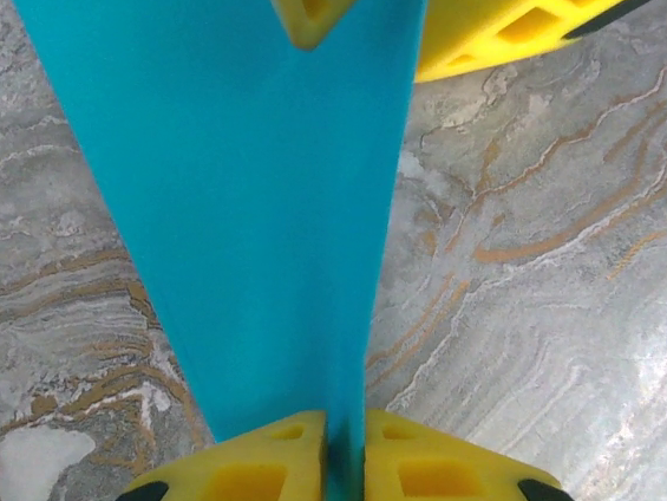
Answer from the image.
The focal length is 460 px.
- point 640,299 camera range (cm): 10.1
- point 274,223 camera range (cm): 10.7
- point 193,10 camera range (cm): 11.9
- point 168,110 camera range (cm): 11.4
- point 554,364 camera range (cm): 9.8
